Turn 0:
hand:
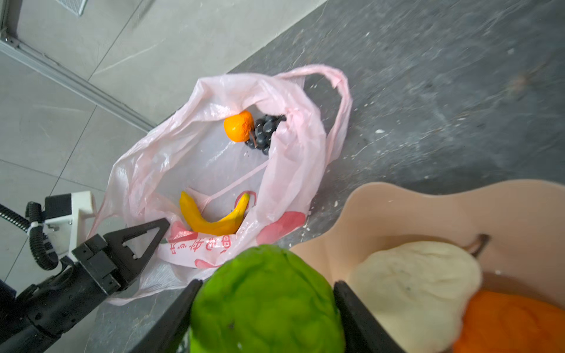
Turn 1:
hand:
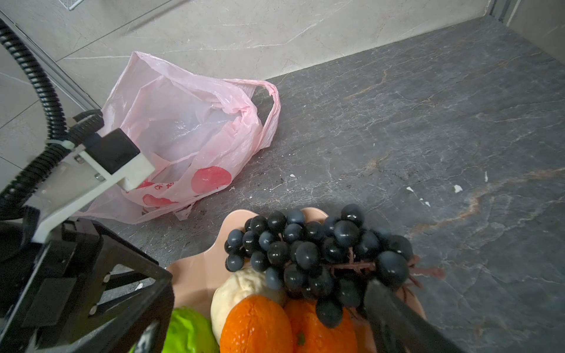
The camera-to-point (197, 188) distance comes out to 0.33 m.
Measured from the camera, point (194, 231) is 0.33 m away.
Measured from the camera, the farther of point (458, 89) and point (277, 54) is point (277, 54).
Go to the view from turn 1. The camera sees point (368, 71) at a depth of 0.42 m.
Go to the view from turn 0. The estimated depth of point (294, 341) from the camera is 0.06 m.
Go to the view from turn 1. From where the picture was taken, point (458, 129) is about 0.28 m away.
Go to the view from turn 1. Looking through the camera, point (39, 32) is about 0.57 m away.
